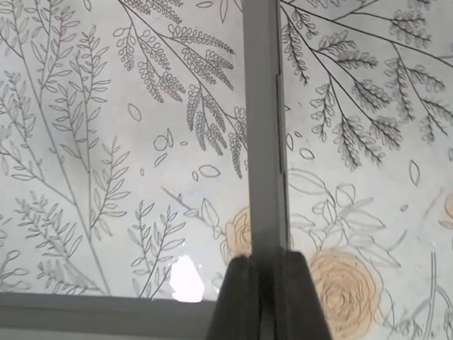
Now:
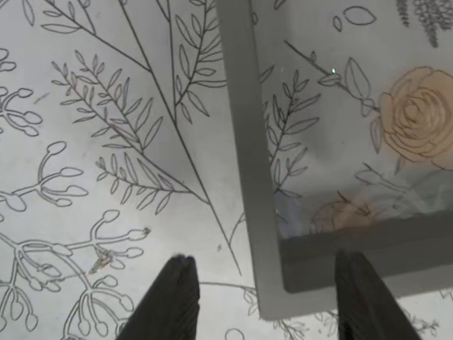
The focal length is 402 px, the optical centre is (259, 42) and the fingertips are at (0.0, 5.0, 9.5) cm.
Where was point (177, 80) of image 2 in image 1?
[92, 211]
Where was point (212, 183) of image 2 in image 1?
[112, 282]
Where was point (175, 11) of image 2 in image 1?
[93, 167]
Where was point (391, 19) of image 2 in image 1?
[230, 173]
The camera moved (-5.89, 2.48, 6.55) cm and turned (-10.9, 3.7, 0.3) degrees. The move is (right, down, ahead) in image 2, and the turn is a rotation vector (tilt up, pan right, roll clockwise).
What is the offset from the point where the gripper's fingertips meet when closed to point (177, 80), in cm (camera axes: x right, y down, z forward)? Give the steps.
Match in image 1: (92, 211)
Lens distortion: small
With the camera's turn undone = (92, 211) rotated by (10.9, -3.7, -0.3) degrees = (72, 131)
Shift in x = 72 − 177 = -105 px
Pixels from centre = 72 − 259 = -187 px
Depth = (focal length × move right − pixels from centre × move ahead) / shift = (402 × (-5.89) − (-187) × 6.55) / (-105) = (-2367.78 − (-1224.85)) / (-105) = -1142.93 / (-105) = 10.9 cm
Right of the camera = (x − centre x) × depth / focal length = (177 − 259) × 10.9 / 402 = -2.2 cm
Down from the camera = (y − centre y) × depth / focal length = (80 − 42) × 10.9 / 402 = 1.0 cm
Offset = (right, down, depth) − fingertips = (-2.2, 1.0, 10.9) − (0.0, 5.0, 9.5) = (-2.2, -4.0, 1.4) cm
Would closing now pinch that exact spot? no
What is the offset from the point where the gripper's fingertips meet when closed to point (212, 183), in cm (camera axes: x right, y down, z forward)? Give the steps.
Match in image 1: (112, 282)
Lens distortion: small
With the camera's turn undone = (112, 282) rotated by (10.9, -3.7, -0.3) degrees = (97, 193)
Shift in x = 97 − 212 = -115 px
Pixels from centre = 97 − 259 = -162 px
Depth = (focal length × move right − pixels from centre × move ahead) / shift = (402 × (-5.89) − (-162) × 6.55) / (-115) = (-2367.78 − (-1061.1)) / (-115) = -1306.68 / (-115) = 11.4 cm
Right of the camera ≈ -1.3 cm
Down from the camera ≈ 3.7 cm
Offset = (right, down, depth) − fingertips = (-1.3, 3.7, 11.4) − (0.0, 5.0, 9.5) = (-1.3, -1.3, 1.9) cm
Would closing now pinch that exact spot? no
